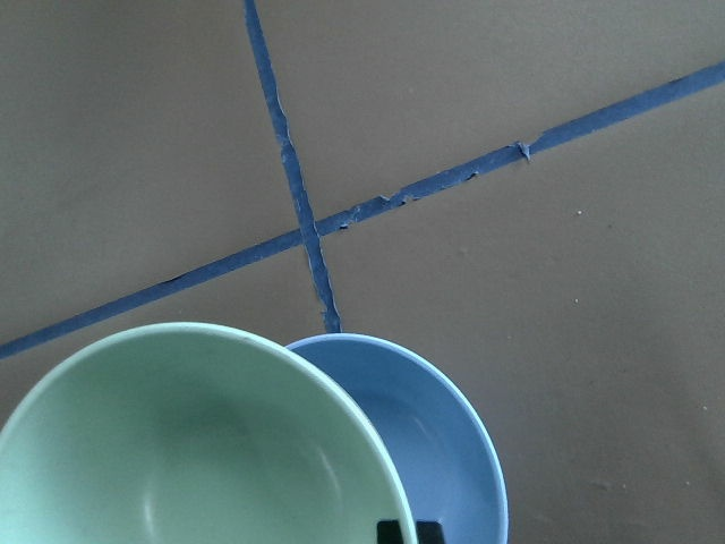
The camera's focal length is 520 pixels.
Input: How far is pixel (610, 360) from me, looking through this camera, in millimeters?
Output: 245
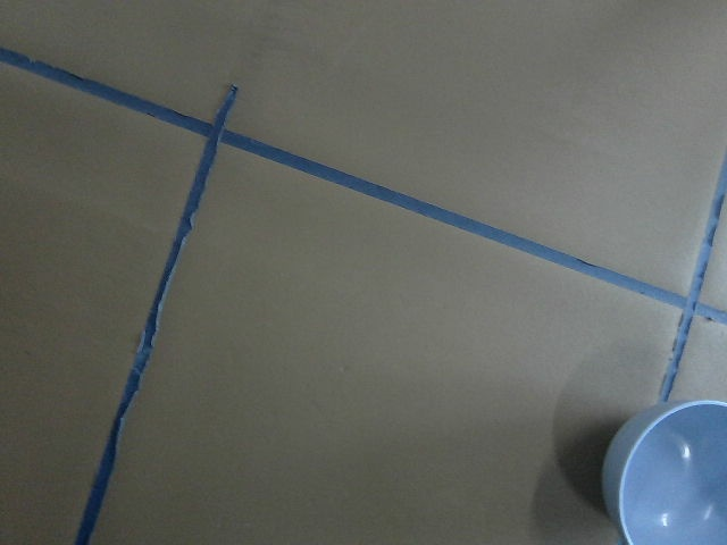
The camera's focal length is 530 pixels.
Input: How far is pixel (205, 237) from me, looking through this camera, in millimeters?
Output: 385
